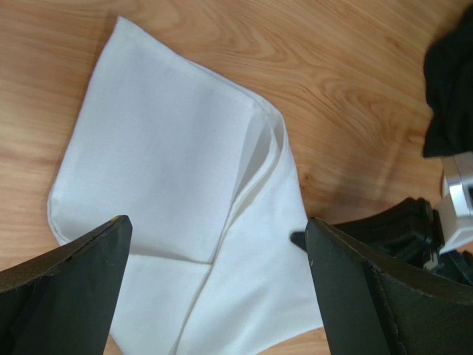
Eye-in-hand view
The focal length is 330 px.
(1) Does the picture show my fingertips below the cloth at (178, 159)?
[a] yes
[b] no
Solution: a
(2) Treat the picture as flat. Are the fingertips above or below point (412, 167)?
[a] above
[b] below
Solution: b
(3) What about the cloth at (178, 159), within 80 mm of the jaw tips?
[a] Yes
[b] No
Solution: b
